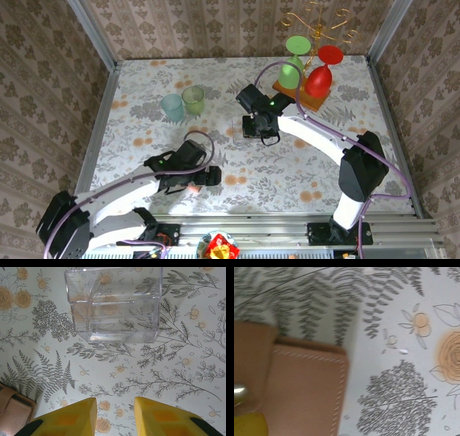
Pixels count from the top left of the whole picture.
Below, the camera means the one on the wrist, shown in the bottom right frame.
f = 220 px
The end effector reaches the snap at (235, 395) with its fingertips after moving 2.5 inches left, 0.3 inches up and 0.3 inches forward.
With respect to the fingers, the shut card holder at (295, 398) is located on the left.
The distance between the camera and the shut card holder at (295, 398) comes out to 4.4 inches.
